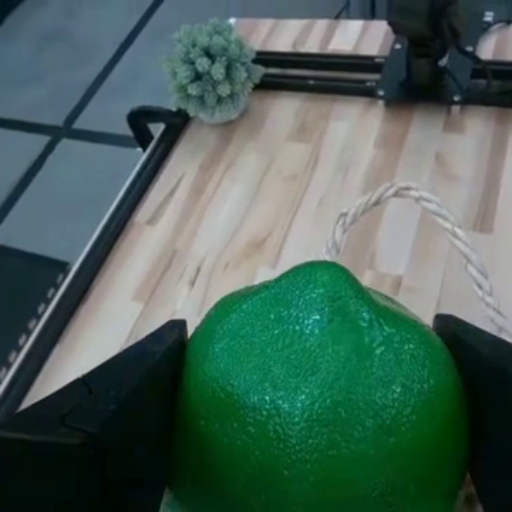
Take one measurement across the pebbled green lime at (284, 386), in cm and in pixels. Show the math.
True span ≈ 5.3 cm
Edges: (181, 386), (462, 386)
Span in the image = 462 - 181 = 281 px
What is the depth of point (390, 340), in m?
0.08
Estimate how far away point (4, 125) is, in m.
2.46
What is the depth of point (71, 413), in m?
0.06
